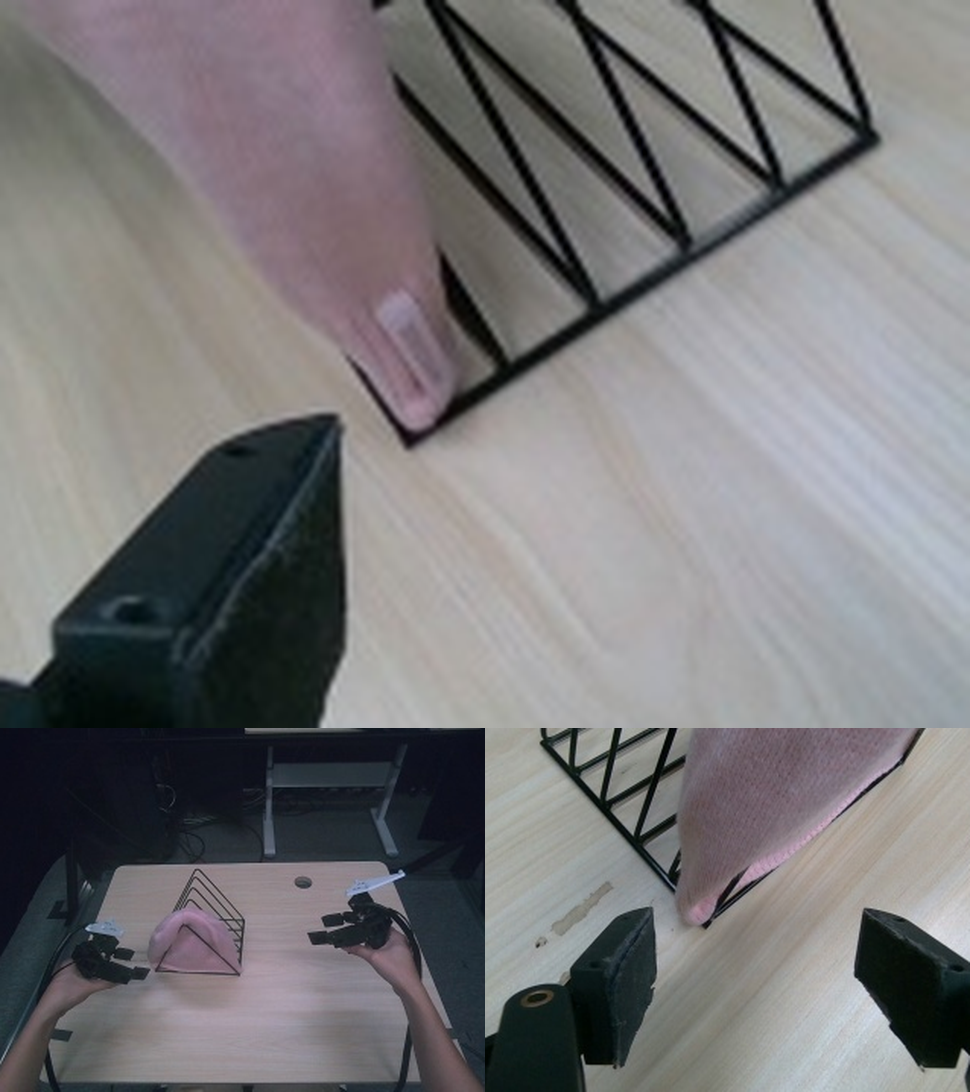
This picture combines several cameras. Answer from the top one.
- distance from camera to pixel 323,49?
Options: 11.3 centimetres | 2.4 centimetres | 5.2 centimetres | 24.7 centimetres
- 24.7 centimetres
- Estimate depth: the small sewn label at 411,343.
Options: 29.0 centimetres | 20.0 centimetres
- 29.0 centimetres
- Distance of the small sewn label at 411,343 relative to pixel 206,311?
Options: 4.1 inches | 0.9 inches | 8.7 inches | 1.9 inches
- 4.1 inches
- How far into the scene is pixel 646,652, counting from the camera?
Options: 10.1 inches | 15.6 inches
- 10.1 inches
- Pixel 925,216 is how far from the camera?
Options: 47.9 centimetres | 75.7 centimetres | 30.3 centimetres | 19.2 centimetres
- 30.3 centimetres
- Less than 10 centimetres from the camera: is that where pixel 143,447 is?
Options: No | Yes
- No
